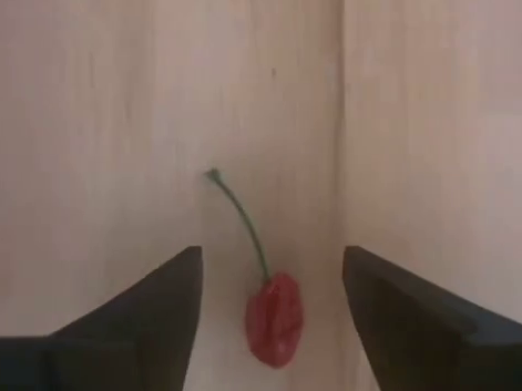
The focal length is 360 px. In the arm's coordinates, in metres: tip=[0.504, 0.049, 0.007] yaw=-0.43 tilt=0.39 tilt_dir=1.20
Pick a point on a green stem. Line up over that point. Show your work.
Green stem: at (249, 226)
Going straight down, the gripper lands at: (275, 252)
Error right in the image ≈ -0.010 m
Error up in the image ≈ 0.009 m
Image right, in the arm's axes = (cos(yaw), sin(yaw)) = (cos(-0.43), sin(-0.43)) = (0.909, -0.417)
Image up, in the arm's axes = (-sin(yaw), cos(yaw)) = (0.417, 0.909)
Move = error right · image right + error up · image up = -0.010 · (0.909, -0.417) + 0.009 · (0.417, 0.909) = (-0.005, 0.012) m
Target = tip + move = (0.504, 0.049) + (-0.005, 0.012) = (0.499, 0.061) m
Distance to move = √((-0.005)² + 0.012²) = 0.013 m
Lined up already (within 0.02 m)? 0.013 < 0.02, so yes
